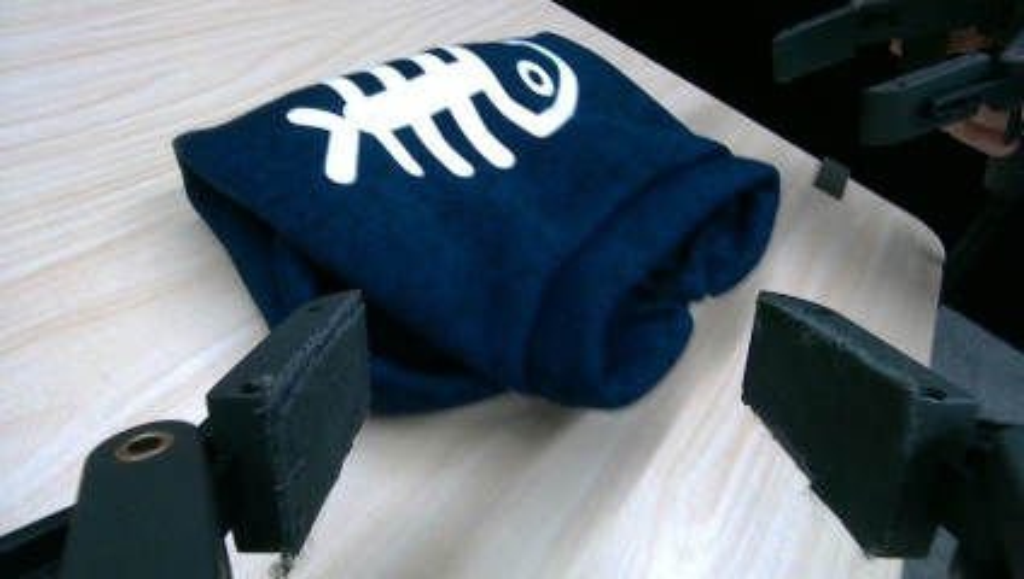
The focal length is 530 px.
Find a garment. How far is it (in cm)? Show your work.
Location: (472, 182)
Opposite edges: (236, 265), (777, 194)
Span in pixels = √((777 − 236)² + (265 − 194)²) = 546 px
Physical span ≈ 22.0 cm
Depth = focal length × physical span / span in pixels = 530 × 22.0 / 546 = 21.4 cm
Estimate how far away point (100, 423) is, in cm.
15.0
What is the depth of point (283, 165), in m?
0.17
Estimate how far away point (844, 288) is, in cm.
28.5
